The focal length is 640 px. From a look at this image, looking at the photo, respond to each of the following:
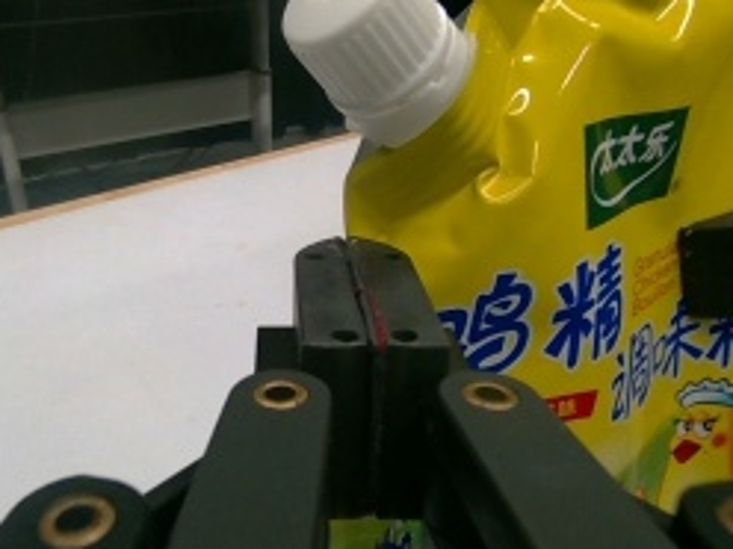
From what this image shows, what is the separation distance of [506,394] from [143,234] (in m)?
0.415

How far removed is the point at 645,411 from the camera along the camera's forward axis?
15.7 cm

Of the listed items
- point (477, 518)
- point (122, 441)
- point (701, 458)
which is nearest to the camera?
point (477, 518)

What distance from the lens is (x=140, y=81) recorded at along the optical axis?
5.396ft

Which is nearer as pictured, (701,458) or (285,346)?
(285,346)

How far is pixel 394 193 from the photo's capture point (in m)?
0.118

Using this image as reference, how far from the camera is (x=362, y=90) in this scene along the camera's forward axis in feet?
0.327

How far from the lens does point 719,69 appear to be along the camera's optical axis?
5.13 inches

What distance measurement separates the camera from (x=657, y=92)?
12.4 centimetres

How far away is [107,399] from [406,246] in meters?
0.241

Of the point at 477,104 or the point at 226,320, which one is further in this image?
the point at 226,320

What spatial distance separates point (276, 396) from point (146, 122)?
178.4 cm

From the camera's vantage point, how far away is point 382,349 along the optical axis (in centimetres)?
8.1

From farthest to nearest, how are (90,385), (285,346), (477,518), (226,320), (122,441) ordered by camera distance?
1. (226,320)
2. (90,385)
3. (122,441)
4. (285,346)
5. (477,518)

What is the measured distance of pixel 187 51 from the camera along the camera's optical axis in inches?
66.65

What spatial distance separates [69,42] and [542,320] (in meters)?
1.672

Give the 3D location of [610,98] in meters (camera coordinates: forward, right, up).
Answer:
(0.118, 0.042, 0.031)

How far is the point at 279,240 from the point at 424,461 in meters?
0.382

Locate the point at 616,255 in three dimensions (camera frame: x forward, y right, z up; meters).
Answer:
(0.137, 0.050, 0.004)

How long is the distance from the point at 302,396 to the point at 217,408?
25.2 centimetres

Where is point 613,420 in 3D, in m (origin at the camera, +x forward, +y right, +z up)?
(0.148, 0.053, -0.032)

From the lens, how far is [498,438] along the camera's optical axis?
6.7cm

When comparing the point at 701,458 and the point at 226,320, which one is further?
the point at 226,320
